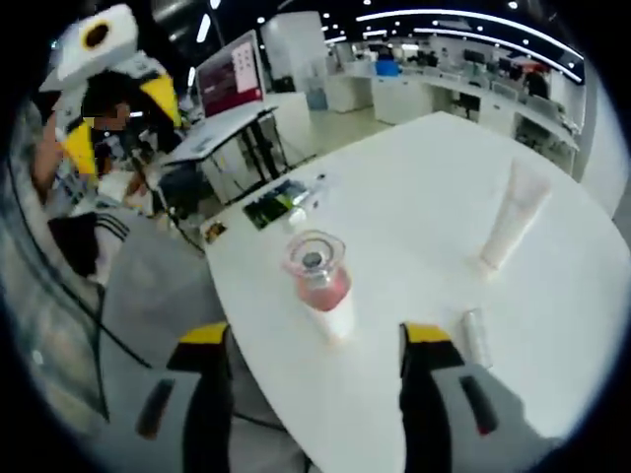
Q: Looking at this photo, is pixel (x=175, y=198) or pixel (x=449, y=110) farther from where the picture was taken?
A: Pixel (x=449, y=110).
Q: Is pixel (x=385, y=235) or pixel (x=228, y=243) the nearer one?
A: Pixel (x=385, y=235).
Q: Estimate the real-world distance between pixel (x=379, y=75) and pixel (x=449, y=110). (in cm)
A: ~116.4 cm.
